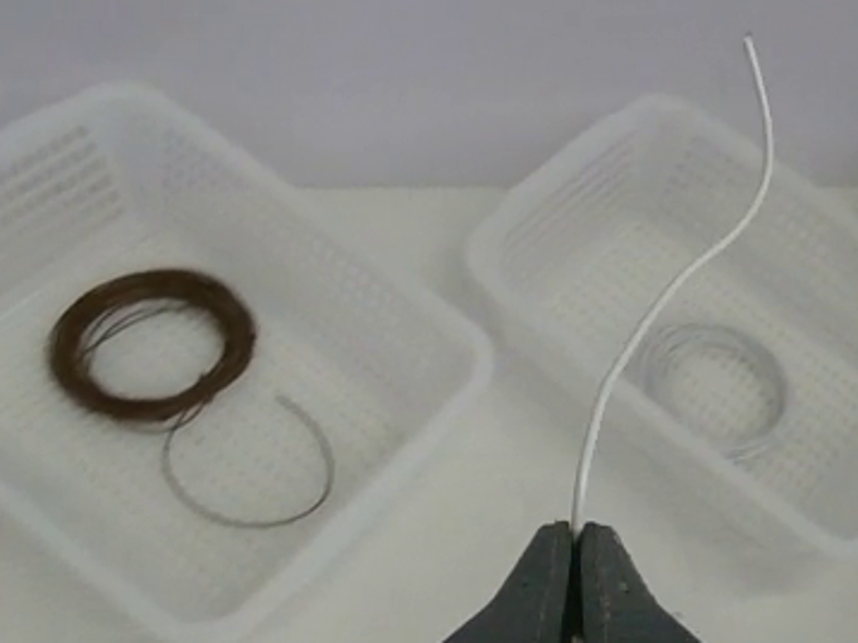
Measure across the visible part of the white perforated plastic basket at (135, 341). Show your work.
Real span ≈ 27.3 cm
Opposite edges: (1, 505), (273, 175)
Span in pixels = √((273 - 1)² + (505 - 175)²) = 428 px
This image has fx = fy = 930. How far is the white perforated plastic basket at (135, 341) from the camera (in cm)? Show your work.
Depth = focal length · real span / span in pixels = 930 · 27.3 / 428 = 59.3 cm
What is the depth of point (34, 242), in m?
0.664
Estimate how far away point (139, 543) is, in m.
0.604
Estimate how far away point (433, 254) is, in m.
0.765
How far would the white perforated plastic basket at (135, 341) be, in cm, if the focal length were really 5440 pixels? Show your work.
Depth = focal length · real span / span in pixels = 5440 · 27.3 / 428 = 347.0 cm
